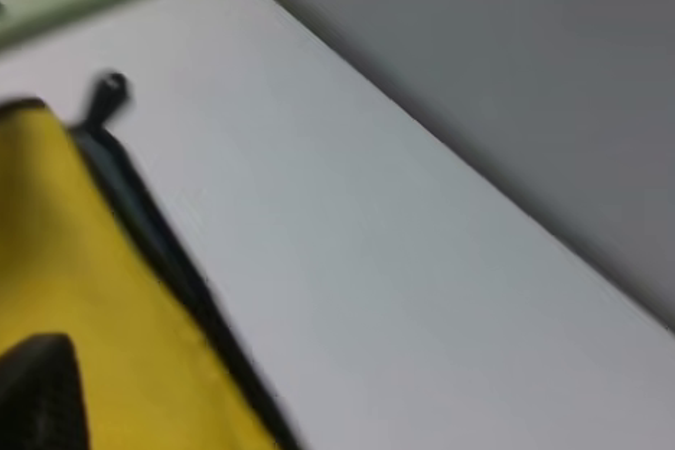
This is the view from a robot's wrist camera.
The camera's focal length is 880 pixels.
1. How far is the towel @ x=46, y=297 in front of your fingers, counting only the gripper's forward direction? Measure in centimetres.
Around 22.4 centimetres.
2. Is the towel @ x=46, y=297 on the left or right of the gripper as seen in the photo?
Left.
